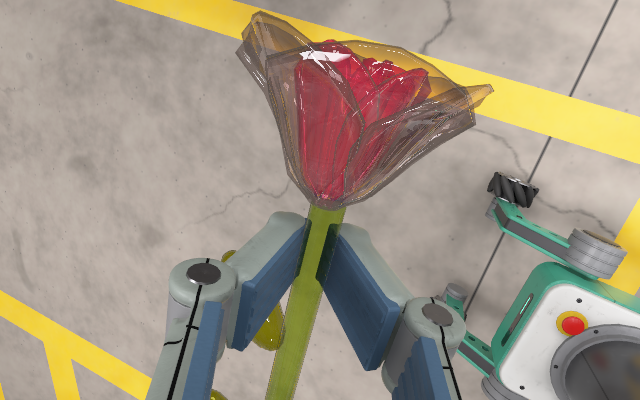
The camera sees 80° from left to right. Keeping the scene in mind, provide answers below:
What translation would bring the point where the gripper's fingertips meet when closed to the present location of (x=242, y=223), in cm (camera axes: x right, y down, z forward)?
(-25.9, 5.9, 116.9)

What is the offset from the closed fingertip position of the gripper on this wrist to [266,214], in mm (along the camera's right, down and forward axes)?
(-173, 27, 1133)

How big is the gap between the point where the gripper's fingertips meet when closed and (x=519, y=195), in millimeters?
923

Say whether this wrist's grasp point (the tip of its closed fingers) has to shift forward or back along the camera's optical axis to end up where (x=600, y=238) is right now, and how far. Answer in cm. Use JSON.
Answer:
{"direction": "forward", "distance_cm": 56.6}

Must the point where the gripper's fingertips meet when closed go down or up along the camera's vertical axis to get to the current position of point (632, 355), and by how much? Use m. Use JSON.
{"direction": "down", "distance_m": 0.216}

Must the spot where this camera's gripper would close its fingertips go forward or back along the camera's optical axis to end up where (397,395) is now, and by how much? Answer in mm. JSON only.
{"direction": "back", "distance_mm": 33}

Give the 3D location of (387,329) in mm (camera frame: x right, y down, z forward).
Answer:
(17, 33, 97)

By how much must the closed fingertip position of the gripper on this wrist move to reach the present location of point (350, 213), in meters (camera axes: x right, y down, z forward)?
(0.095, 0.021, 1.042)

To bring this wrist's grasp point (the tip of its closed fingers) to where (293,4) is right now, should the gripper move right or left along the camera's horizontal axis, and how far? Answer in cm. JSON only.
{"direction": "left", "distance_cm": 7.4}

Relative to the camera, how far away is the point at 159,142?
1.337 m

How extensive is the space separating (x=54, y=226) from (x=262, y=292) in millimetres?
1833

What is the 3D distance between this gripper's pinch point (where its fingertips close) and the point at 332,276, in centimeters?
0.8

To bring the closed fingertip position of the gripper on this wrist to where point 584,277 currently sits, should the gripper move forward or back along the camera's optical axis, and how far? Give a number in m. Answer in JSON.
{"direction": "forward", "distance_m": 0.589}

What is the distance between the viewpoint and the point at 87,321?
162.5 cm

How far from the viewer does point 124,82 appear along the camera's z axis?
1335mm

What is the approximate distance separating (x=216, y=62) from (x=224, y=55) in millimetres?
36

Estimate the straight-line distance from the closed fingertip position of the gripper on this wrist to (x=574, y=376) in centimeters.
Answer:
70.4

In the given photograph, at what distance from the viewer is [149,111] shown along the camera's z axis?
1326 mm

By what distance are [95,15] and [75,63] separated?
19.1 centimetres

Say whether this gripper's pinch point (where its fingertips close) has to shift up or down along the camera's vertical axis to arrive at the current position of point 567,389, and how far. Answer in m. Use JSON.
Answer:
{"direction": "down", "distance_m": 0.301}
